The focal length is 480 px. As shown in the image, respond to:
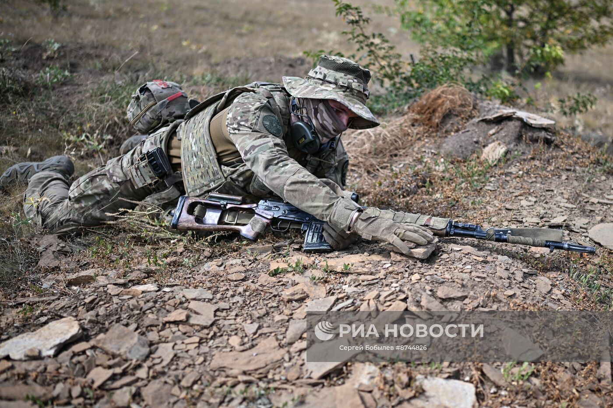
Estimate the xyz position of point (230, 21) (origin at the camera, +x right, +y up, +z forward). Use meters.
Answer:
(-2.08, 5.01, 13.11)

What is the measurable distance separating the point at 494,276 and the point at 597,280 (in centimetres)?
95

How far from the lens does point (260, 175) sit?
351 cm

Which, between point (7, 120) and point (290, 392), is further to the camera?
point (7, 120)

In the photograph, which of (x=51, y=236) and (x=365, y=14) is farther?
(x=365, y=14)

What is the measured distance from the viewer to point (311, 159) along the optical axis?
4297mm

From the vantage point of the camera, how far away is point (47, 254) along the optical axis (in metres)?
3.95

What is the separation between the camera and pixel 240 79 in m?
7.33

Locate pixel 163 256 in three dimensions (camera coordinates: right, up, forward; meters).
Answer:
(-1.11, -0.41, 3.72)

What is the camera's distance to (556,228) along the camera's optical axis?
14.4ft

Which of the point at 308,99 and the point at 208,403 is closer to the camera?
the point at 208,403

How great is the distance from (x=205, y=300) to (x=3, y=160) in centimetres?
359

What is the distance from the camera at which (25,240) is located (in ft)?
13.5

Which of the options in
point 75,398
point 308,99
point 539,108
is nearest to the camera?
point 75,398

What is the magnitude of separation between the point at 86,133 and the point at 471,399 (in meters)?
5.14

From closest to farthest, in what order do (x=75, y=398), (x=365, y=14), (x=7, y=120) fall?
1. (x=75, y=398)
2. (x=7, y=120)
3. (x=365, y=14)

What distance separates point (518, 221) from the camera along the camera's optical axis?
14.4ft

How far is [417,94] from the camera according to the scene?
670 centimetres

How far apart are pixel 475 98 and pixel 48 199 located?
204 inches

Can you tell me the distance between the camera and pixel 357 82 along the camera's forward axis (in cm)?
383

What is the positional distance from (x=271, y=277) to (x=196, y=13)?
1184 cm

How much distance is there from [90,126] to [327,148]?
3.37m

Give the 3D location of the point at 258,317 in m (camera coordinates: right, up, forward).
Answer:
(-0.29, -0.70, 2.96)
